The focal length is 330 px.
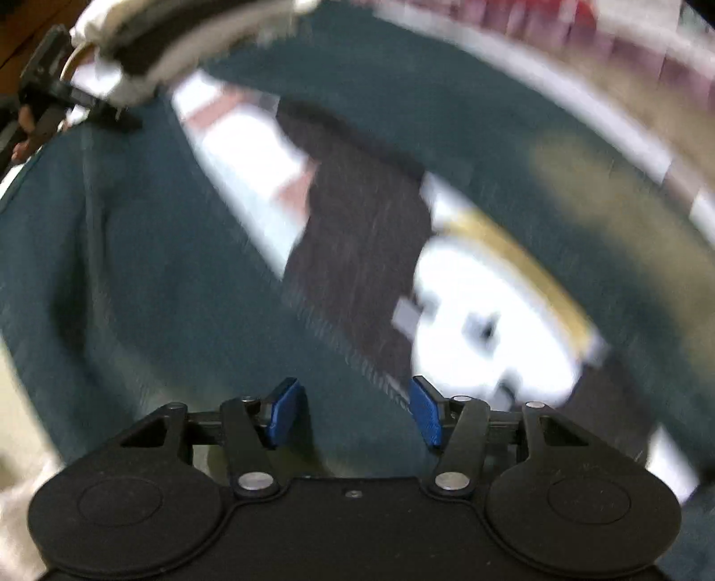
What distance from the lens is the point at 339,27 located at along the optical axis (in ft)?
1.14

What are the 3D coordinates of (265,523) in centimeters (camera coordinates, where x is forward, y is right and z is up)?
(4.5, -1.4, -3.6)

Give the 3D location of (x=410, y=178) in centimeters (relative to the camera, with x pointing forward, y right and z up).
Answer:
(21.9, 4.0, 8.6)

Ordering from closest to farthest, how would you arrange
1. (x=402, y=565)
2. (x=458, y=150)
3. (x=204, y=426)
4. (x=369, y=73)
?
1. (x=402, y=565)
2. (x=204, y=426)
3. (x=458, y=150)
4. (x=369, y=73)

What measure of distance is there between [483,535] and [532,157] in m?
0.26

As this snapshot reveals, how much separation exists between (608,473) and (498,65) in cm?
39.5

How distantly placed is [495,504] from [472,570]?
0.62 inches

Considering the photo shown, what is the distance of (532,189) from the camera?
0.668 ft

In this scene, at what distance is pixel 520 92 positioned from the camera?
9.90 inches

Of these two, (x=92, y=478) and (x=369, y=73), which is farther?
(x=369, y=73)

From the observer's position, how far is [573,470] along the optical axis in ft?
0.17

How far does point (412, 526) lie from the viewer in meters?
0.04

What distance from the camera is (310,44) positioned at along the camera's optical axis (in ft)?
1.09

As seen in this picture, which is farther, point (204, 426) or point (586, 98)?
point (586, 98)

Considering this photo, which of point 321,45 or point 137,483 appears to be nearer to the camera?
point 137,483

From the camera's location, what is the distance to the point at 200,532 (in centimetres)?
4.0

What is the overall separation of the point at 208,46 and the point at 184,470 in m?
0.51

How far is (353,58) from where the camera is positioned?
30.1 centimetres

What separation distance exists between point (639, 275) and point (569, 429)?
17.9 centimetres

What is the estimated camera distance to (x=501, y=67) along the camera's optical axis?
27.4cm

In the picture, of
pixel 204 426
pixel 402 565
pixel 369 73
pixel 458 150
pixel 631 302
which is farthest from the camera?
pixel 369 73

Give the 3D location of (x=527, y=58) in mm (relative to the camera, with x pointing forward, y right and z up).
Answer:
(292, 220, 308)

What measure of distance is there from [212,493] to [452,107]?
0.30 meters
